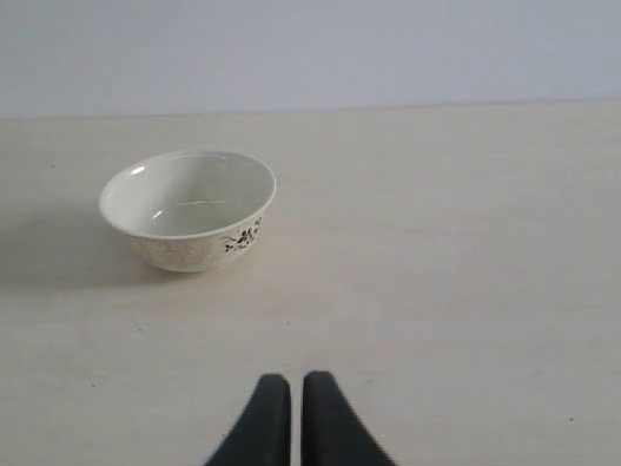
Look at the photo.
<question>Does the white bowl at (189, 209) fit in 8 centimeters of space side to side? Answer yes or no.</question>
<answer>No</answer>
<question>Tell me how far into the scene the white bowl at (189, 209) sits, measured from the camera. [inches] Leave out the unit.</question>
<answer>18.6</answer>
